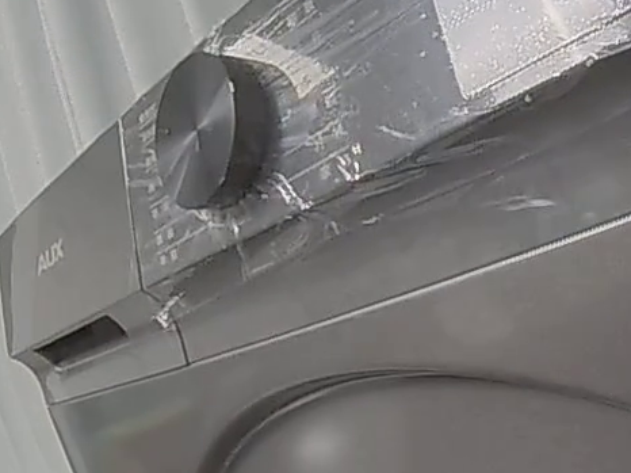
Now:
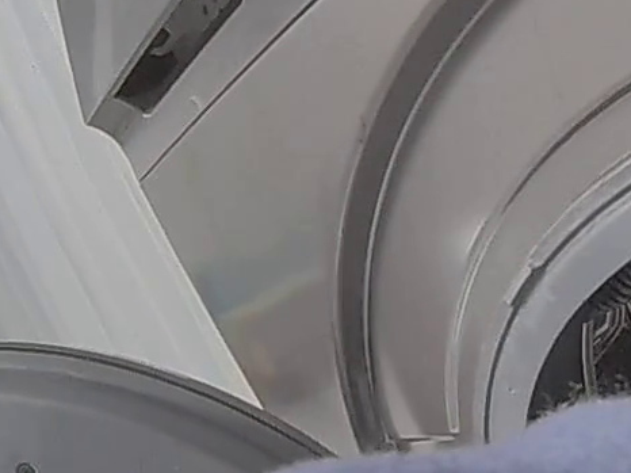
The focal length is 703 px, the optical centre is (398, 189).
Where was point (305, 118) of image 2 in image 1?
[166, 431]
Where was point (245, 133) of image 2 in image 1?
[126, 420]
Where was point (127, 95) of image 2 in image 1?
[41, 352]
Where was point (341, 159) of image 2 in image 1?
[188, 465]
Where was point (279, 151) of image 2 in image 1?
[149, 441]
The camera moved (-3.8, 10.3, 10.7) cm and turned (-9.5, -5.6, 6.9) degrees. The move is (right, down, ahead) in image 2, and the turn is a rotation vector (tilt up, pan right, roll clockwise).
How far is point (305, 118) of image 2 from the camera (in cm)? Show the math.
Match in image 1: (166, 431)
Lens distortion: too large to triangulate
Estimated depth ≈ 25.8 cm
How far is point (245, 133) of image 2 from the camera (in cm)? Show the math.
Match in image 1: (126, 420)
Lens distortion: too large to triangulate
Estimated depth ≈ 28.5 cm
